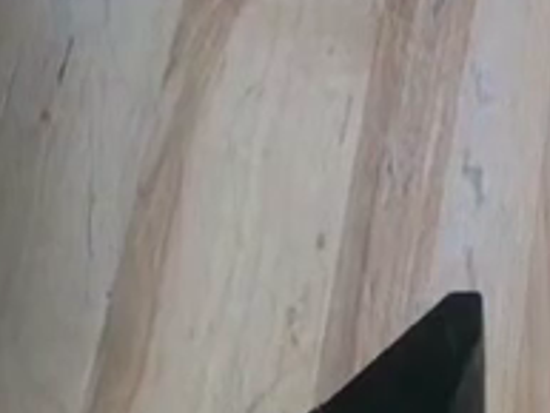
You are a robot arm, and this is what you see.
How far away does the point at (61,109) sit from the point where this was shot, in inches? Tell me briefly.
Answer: Around 8.9 in.
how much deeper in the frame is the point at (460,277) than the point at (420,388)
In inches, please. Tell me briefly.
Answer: Roughly 5.5 in farther from the camera.
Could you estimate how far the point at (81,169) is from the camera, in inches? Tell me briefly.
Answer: About 8.8 in.
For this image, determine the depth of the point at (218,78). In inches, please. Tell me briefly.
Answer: Approximately 9.0 in.
